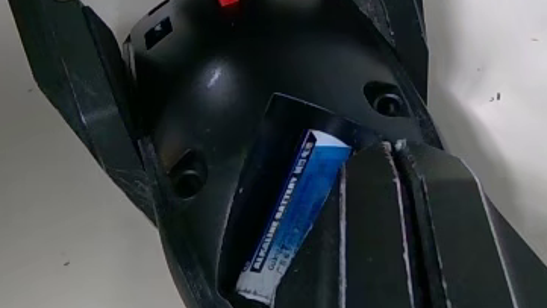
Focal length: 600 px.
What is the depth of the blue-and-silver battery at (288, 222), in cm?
10.8
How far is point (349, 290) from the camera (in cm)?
6.2
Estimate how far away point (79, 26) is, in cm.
12.4
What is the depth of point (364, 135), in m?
0.11
